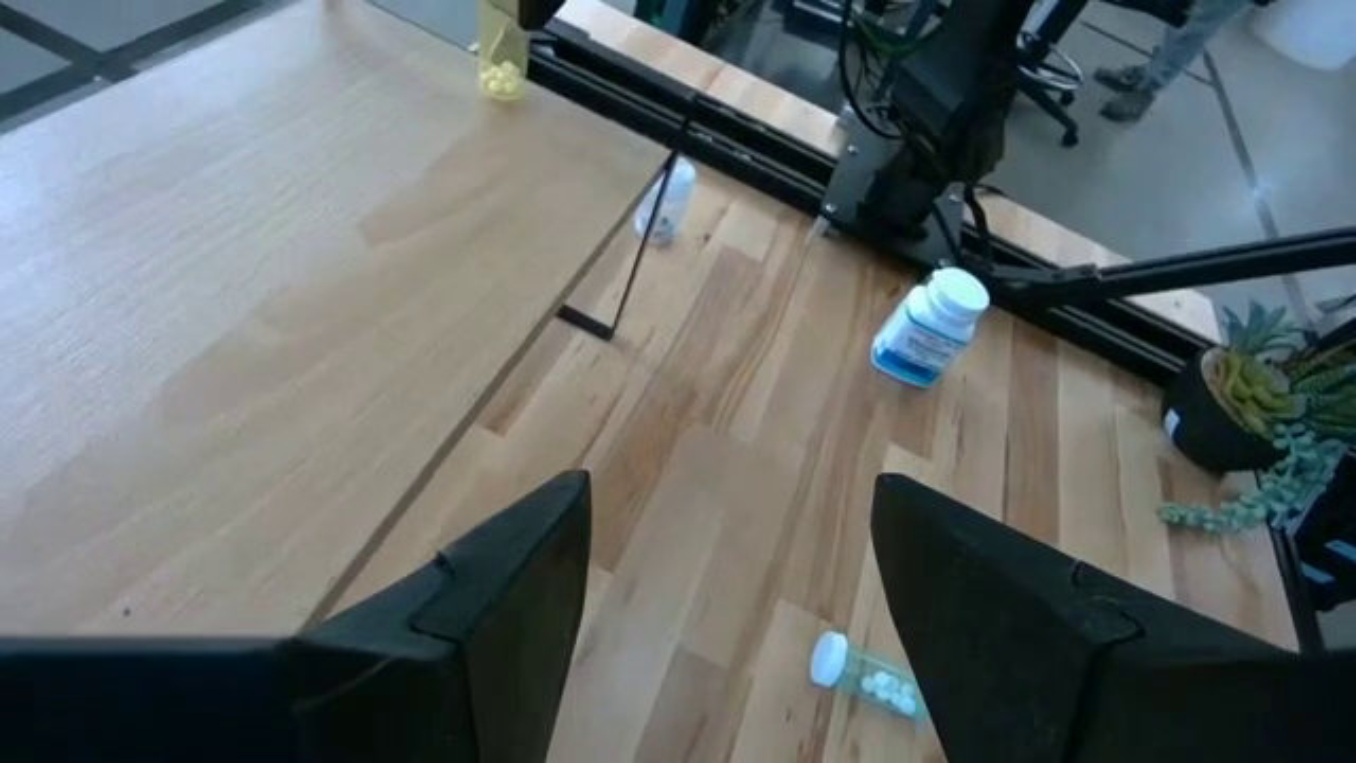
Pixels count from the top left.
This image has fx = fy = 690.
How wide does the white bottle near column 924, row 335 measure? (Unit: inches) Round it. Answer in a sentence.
Edge to edge, the white bottle near column 924, row 335 spans 2 in.
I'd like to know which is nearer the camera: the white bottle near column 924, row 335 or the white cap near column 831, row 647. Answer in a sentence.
Out of the white bottle near column 924, row 335 and the white cap near column 831, row 647, closest to the camera is the white cap.
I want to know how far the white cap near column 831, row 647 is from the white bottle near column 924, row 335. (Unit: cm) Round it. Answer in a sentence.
The distance of the white cap near column 831, row 647 from the white bottle near column 924, row 335 is about 23 cm.
